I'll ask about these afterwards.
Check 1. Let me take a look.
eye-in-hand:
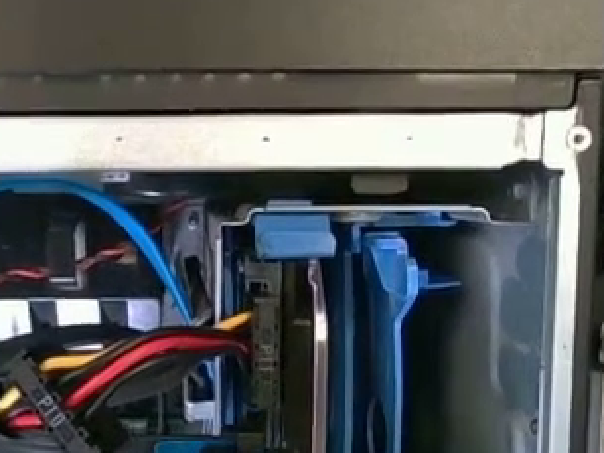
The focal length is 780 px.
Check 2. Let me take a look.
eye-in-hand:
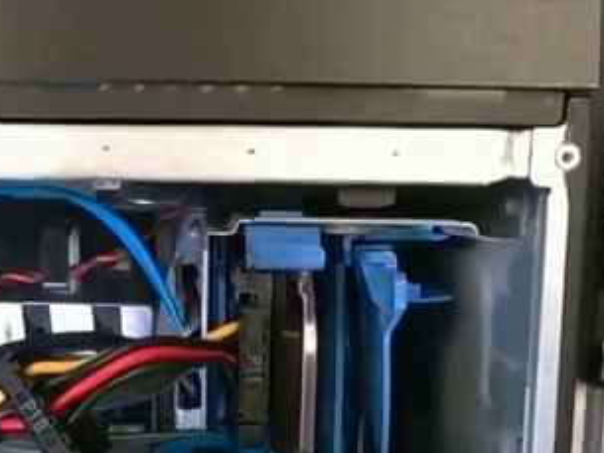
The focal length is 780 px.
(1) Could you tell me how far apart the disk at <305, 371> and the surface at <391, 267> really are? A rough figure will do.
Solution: approximately 32 millimetres
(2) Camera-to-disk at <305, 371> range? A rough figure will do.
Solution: approximately 176 millimetres
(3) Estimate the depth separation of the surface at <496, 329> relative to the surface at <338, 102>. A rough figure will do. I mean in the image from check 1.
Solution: approximately 51 millimetres
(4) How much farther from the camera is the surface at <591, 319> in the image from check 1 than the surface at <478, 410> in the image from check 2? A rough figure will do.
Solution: 123 millimetres
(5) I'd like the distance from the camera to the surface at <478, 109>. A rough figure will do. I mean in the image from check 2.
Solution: approximately 158 millimetres
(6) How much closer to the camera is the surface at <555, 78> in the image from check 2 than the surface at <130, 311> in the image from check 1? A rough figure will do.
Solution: 62 millimetres
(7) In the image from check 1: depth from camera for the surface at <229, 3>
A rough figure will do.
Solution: approximately 149 millimetres
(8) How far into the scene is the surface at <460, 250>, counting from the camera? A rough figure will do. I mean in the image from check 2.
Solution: approximately 208 millimetres
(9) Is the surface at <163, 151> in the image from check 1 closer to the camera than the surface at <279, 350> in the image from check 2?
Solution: yes
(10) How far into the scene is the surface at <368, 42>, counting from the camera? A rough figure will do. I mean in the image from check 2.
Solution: approximately 153 millimetres
